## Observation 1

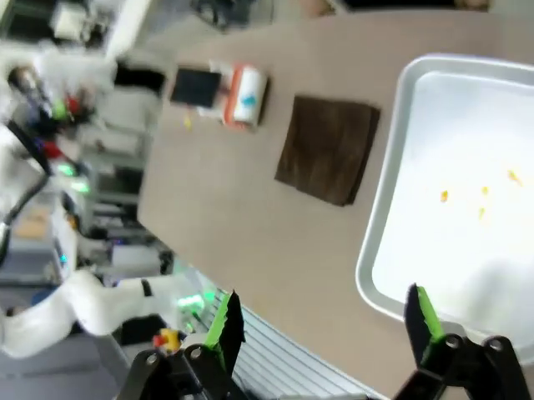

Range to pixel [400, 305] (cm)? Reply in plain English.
About 37.0 cm from the camera.

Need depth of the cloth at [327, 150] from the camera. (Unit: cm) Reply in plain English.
46.3 cm.

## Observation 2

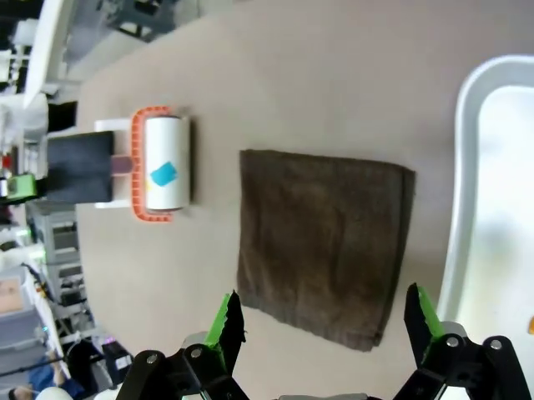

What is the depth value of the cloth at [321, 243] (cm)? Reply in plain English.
24.8 cm or so.

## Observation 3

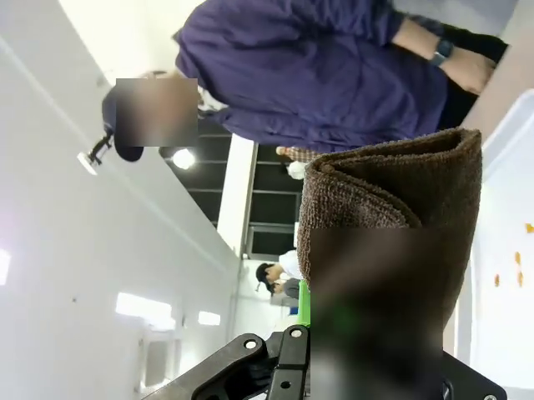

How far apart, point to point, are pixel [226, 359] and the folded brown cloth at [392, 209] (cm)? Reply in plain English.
Roughly 7.2 cm.

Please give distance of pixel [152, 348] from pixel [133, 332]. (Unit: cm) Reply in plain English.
My estimate is 42.1 cm.

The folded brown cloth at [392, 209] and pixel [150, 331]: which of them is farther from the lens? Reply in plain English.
Pixel [150, 331].

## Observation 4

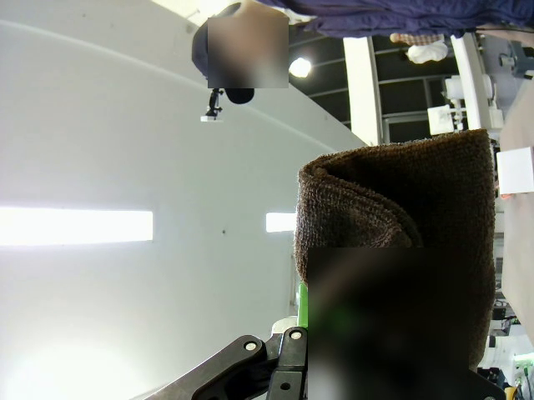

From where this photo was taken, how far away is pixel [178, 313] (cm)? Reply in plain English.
Estimated at 185.5 cm.

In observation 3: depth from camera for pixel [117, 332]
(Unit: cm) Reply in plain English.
Estimated at 217.3 cm.

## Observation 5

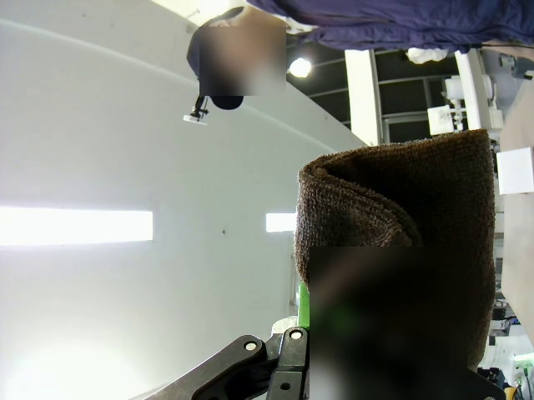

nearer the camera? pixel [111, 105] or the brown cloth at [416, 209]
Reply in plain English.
Looks like the brown cloth at [416, 209].

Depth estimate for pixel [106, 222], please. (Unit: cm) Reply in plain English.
Roughly 147.2 cm from the viewpoint.

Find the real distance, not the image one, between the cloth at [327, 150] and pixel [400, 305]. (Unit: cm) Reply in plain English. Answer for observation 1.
About 25.5 cm apart.

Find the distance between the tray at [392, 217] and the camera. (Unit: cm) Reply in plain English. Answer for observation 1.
Close to 39.4 cm.

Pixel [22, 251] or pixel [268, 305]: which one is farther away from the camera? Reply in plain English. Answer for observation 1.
Probably pixel [22, 251].

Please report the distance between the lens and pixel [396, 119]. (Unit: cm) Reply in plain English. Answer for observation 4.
I'd estimate 579.0 cm.

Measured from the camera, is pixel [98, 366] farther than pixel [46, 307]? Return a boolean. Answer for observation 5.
True

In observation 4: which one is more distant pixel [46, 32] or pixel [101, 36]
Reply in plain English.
Farther: pixel [101, 36]

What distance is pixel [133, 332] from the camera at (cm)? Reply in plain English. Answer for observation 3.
241.6 cm or so.

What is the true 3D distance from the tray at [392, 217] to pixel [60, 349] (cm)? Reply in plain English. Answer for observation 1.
I'd say 414.2 cm.

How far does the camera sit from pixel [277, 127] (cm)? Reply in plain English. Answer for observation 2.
27.6 cm from the camera.

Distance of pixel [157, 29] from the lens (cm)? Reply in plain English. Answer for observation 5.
I'd estimate 167.2 cm.

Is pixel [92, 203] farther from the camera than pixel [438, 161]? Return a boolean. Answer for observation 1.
True

